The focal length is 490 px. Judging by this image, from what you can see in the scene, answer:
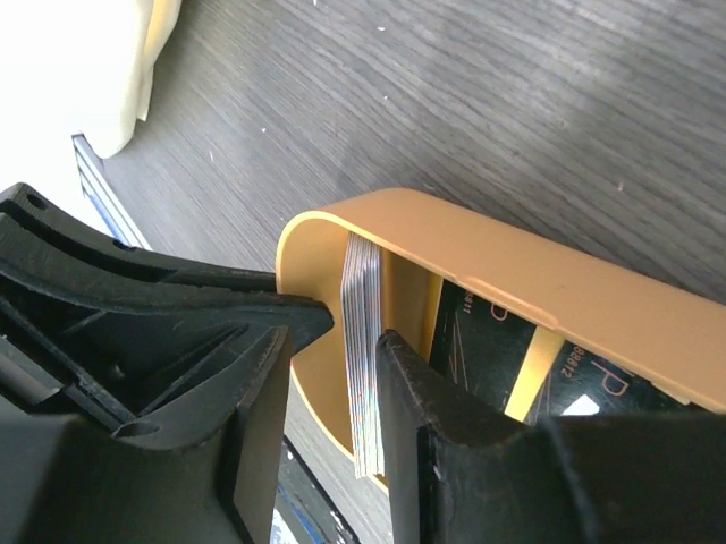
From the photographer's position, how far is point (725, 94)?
10.3cm

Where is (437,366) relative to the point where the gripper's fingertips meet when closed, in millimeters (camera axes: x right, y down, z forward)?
(35, 12, 15)

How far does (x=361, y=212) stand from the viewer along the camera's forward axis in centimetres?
14.5

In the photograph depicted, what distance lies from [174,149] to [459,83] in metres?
0.248

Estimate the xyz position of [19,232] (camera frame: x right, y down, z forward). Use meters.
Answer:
(-0.103, -0.012, 0.141)

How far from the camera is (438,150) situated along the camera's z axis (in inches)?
6.44

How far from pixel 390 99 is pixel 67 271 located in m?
0.120

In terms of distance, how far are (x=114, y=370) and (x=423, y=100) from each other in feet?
0.453

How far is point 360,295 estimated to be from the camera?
0.160 metres

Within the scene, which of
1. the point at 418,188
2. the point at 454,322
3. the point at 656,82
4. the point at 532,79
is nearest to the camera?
the point at 656,82

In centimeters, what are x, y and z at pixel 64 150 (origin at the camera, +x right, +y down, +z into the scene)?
(-34.7, -14.2, 55.2)

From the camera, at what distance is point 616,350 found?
93 millimetres

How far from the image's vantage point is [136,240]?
0.499 meters

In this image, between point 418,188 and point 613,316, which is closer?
point 613,316

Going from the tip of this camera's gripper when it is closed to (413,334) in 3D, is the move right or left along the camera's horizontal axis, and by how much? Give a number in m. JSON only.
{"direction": "right", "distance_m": 0.027}

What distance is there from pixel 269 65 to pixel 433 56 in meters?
0.096

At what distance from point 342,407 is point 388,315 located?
2.28 inches

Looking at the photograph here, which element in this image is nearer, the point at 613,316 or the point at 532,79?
the point at 613,316

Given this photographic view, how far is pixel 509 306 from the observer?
0.108m

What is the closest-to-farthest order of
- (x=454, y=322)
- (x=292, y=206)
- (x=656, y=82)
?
(x=656, y=82)
(x=454, y=322)
(x=292, y=206)

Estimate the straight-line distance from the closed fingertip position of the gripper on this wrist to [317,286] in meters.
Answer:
0.045

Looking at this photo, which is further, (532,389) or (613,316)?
(532,389)

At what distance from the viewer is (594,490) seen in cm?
3.2

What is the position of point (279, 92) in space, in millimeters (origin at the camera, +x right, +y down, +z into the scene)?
(-38, -81, 219)

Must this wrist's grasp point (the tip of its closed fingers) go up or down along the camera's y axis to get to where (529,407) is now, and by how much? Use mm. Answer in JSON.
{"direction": "down", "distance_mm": 18}

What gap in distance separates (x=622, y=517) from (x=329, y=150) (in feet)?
0.628

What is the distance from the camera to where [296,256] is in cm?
17.8
